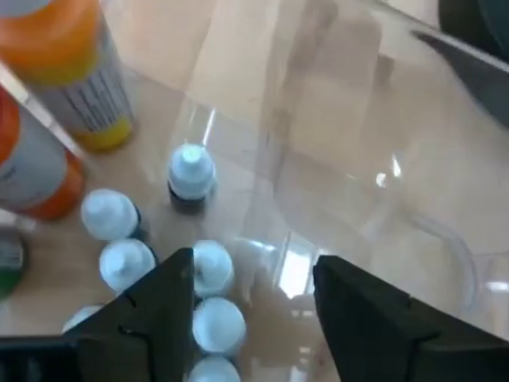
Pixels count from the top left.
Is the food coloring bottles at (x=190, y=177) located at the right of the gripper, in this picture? No
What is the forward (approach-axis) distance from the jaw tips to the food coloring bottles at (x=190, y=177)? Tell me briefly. 2.1cm along the approach axis.
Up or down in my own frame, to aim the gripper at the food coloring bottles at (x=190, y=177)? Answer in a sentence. It's up.
